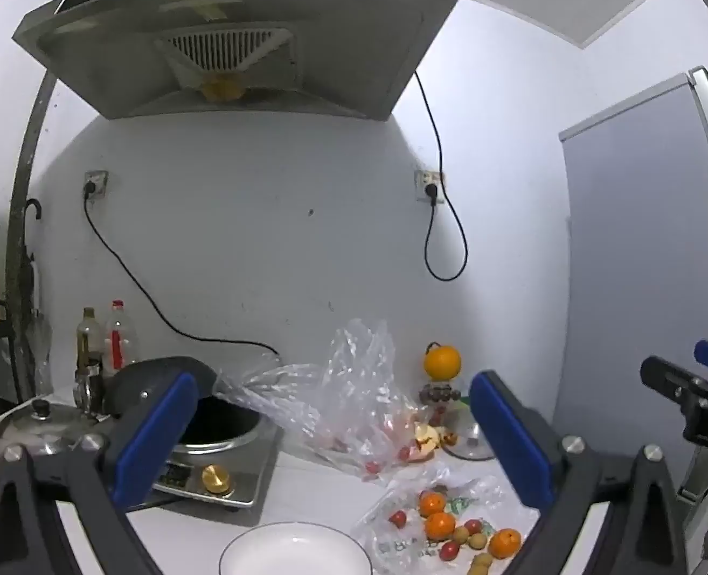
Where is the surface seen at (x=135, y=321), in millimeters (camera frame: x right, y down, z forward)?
(-600, 97, 767)

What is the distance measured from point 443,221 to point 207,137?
0.71m

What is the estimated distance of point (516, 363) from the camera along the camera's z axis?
3.119 ft

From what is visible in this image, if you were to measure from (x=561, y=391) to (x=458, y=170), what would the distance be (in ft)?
2.34

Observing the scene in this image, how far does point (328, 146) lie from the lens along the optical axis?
2.802 ft

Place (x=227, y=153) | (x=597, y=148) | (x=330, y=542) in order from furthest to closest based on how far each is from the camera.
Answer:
(x=227, y=153) > (x=597, y=148) > (x=330, y=542)

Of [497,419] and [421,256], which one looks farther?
[421,256]

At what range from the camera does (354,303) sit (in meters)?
0.87

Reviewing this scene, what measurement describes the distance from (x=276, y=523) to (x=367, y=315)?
58.9 centimetres

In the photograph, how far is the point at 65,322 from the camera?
0.72m

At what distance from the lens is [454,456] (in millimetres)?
612

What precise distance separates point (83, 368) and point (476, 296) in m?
1.09

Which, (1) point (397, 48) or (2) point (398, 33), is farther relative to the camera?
(1) point (397, 48)

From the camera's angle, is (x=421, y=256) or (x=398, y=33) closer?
(x=398, y=33)

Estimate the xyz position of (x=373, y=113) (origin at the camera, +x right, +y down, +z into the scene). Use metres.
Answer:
(0.062, -0.488, 0.841)

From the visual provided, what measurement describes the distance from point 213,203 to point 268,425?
0.58 meters

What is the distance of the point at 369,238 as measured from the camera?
2.861ft

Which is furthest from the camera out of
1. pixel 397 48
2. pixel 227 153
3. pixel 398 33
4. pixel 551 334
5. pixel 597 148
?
pixel 551 334

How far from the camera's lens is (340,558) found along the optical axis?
317mm

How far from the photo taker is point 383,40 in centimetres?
51.9

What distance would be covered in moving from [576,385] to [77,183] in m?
1.57

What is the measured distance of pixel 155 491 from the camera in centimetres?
39.0

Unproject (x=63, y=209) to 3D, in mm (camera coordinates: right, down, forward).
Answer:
(-906, -242, 715)
